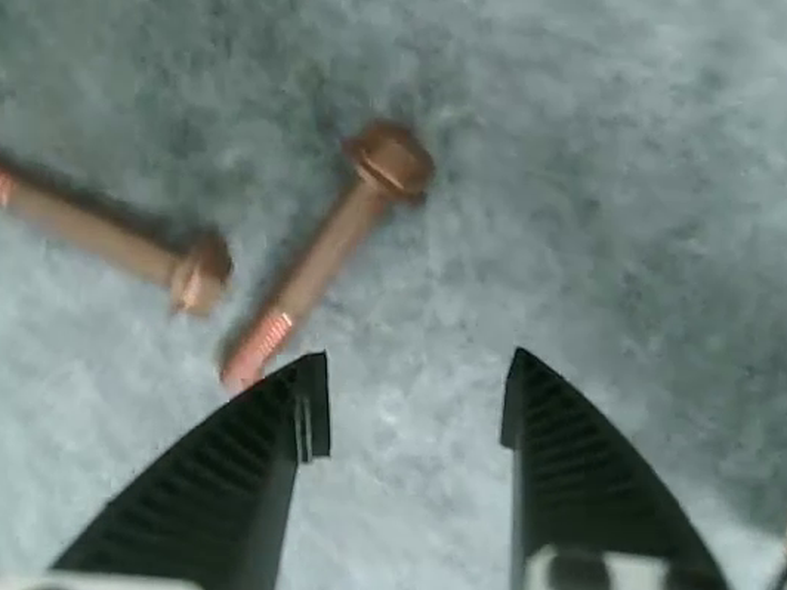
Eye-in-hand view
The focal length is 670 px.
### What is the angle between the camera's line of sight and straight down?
27 deg.

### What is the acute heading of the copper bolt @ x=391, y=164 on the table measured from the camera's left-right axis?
51 deg.

